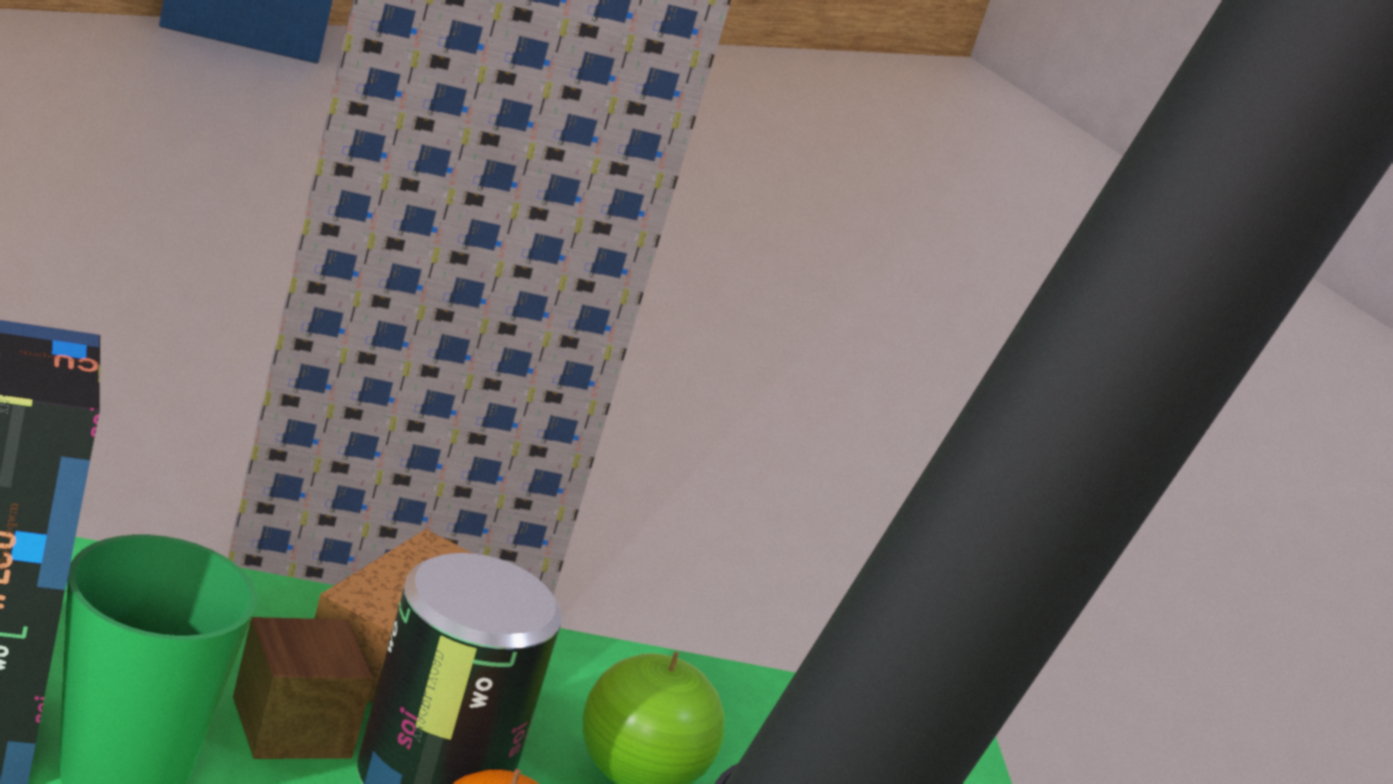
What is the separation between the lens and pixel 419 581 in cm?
108.3

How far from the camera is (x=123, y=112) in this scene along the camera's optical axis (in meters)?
3.84

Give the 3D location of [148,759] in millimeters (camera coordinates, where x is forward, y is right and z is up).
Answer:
(1038, -239, -160)

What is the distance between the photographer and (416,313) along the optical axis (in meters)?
2.59

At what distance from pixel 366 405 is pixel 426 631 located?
158.7cm

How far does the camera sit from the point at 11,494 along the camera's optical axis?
3.214 ft

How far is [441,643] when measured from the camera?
1063 mm

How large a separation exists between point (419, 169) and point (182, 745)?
1517 mm

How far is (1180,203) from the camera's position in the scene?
2.155ft

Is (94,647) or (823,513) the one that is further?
(823,513)

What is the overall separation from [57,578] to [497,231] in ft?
5.14

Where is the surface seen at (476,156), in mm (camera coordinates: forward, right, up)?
(2508, -232, 248)

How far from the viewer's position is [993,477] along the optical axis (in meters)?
0.70

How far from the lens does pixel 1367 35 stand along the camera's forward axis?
62.6 centimetres

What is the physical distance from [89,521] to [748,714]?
1.65 m

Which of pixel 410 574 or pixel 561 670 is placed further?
pixel 561 670

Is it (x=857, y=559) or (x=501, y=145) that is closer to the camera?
(x=501, y=145)

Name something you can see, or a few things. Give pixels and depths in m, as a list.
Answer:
- cup [139, 677]: 1.011 m
- can [460, 672]: 1.066 m
